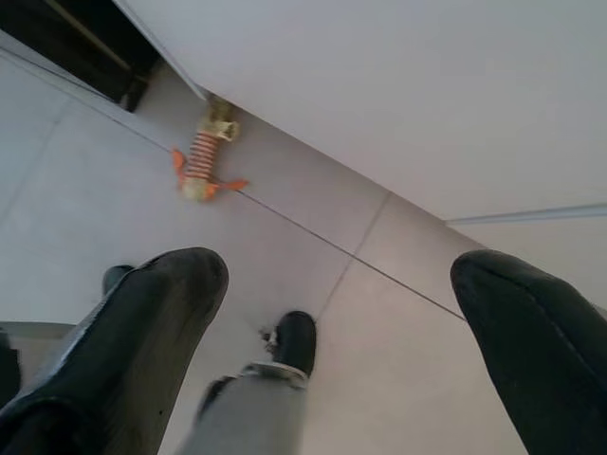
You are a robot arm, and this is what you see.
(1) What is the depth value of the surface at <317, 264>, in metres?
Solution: 0.658 m
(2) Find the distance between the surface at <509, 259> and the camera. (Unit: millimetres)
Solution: 85 mm
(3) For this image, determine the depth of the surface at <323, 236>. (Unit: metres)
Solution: 0.658 m
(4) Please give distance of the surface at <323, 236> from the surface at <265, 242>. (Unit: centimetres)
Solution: 10.1 cm
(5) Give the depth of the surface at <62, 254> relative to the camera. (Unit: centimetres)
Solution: 65.8 cm
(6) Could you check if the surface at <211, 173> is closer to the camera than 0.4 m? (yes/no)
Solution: no
